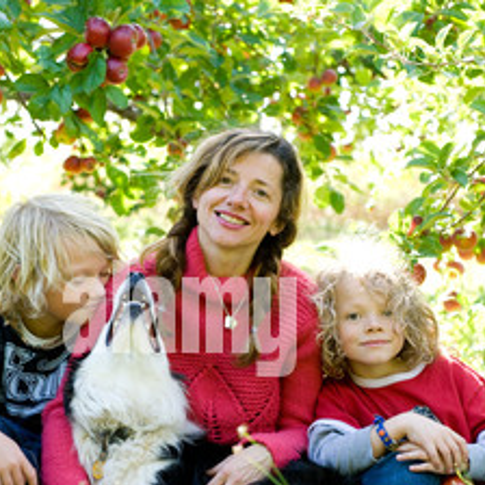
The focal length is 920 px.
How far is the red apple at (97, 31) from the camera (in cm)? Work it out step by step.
Opposite edges: (98, 17), (98, 49)
Actual size: about 9.4 cm
Size in the image = 49 - 17 = 32 px
Distance from the camera = focal length * actual size / size in the image = 920 * 9.4 / 32 = 270.2 cm
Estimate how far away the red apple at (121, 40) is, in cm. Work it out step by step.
Opposite edges: (122, 25), (122, 59)
Actual size: about 10.0 cm
Size in the image = 59 - 25 = 34 px
Distance from the camera = focal length * actual size / size in the image = 920 * 10.0 / 34 = 270.6 cm
